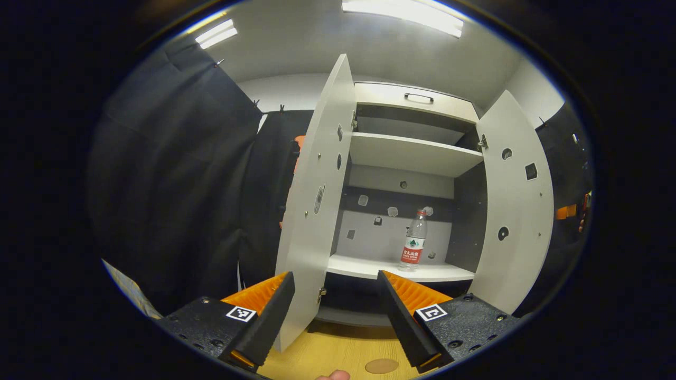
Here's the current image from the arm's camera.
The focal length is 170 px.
- the surface at (208, 266) distance from the surface at (305, 109): 1317 millimetres.
- the surface at (208, 266) z distance from camera: 589 millimetres.
- dist the surface at (452, 170) to the surface at (375, 119): 404 millimetres.
- depth of the surface at (452, 170): 590 millimetres.
